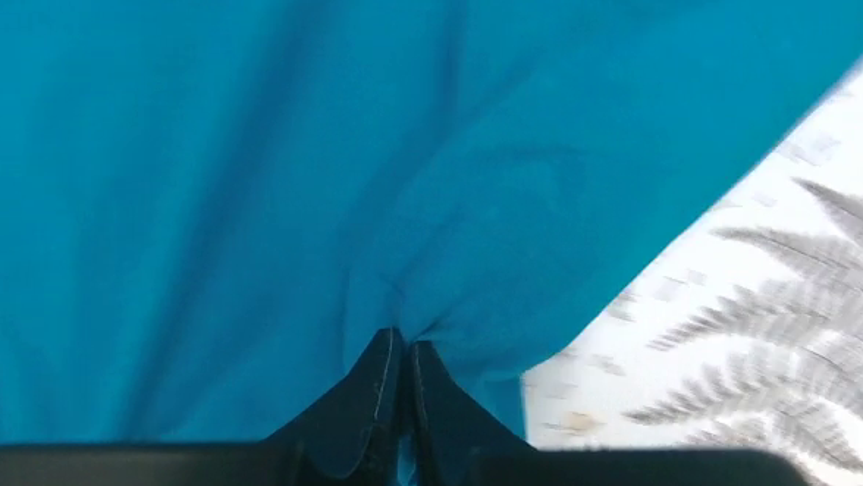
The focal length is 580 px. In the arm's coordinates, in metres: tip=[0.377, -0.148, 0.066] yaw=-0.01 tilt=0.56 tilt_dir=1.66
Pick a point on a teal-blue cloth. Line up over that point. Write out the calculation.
Teal-blue cloth: at (251, 141)
Going straight down, the gripper lands at: (412, 290)
Gap right in the picture: about -0.052 m
Gap up in the picture: about 0.046 m
Picture right, in the arm's axes = (cos(yaw), sin(yaw)) = (cos(-0.01), sin(-0.01)) = (1.000, -0.010)
Picture up, in the arm's axes = (-sin(yaw), cos(yaw)) = (0.010, 1.000)
Move = gap right * picture right + gap up * picture up = -0.052 * (1.000, -0.010) + 0.046 * (0.010, 1.000) = (-0.052, 0.047) m
Goal = tip + move = (0.377, -0.148) + (-0.052, 0.047) = (0.325, -0.101) m
Distance to move = sqrt((-0.052)^2 + 0.047^2) = 0.070 m
Lined up before the move (within 0.02 m)? 0.070 >= 0.02, so no
